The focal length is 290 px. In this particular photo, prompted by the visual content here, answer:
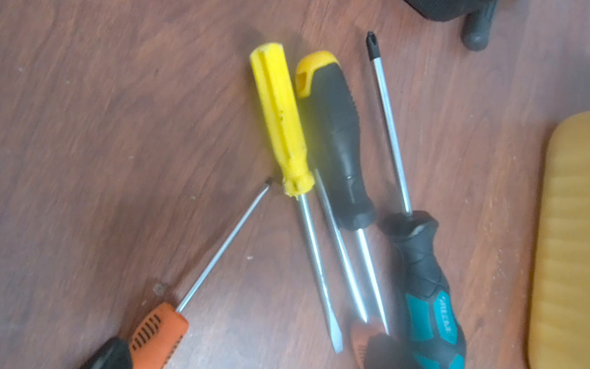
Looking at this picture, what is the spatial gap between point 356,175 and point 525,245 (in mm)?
203

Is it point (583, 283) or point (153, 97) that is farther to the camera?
point (583, 283)

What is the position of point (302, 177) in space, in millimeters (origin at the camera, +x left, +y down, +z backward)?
(-3, -3, -147)

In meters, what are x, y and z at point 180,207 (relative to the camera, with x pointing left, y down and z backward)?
(0.054, 0.010, -0.130)

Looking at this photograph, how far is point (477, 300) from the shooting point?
245 mm

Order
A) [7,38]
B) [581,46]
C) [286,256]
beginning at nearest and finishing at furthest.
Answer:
1. [7,38]
2. [286,256]
3. [581,46]

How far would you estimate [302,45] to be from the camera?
0.163m

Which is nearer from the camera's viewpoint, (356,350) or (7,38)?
(7,38)

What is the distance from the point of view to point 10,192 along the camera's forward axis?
0.318ft

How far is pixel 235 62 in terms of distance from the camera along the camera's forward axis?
14.3 centimetres

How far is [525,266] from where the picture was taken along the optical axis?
0.275 metres

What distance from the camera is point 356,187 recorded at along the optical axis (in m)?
0.158

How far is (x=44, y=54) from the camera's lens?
102 millimetres

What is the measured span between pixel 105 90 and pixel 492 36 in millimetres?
277

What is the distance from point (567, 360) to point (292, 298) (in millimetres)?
225

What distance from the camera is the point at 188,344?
134 mm

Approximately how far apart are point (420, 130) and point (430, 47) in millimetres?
55

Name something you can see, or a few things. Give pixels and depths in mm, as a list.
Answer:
- orange-handled screwdriver [156, 330]: 114 mm
